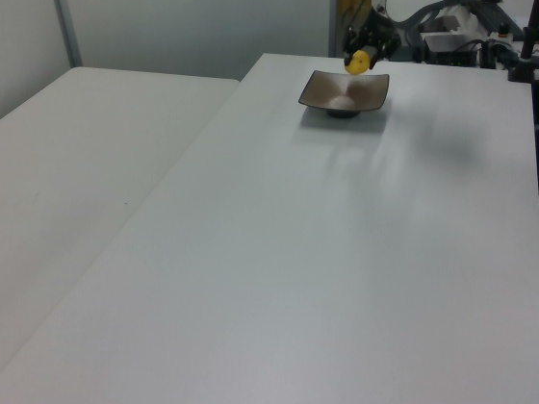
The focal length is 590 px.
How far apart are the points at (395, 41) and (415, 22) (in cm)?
25.5
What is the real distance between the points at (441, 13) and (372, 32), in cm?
19.3
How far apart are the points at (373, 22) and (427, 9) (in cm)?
22.6
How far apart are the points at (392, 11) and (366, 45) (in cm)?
23.4
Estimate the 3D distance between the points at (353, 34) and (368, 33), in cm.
3.4
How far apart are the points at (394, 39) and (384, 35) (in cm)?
6.6
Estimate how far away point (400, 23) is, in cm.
121.8
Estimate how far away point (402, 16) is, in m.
1.202
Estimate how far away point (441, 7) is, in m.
1.147
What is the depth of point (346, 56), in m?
1.490
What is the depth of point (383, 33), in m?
1.391
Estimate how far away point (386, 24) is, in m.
1.371
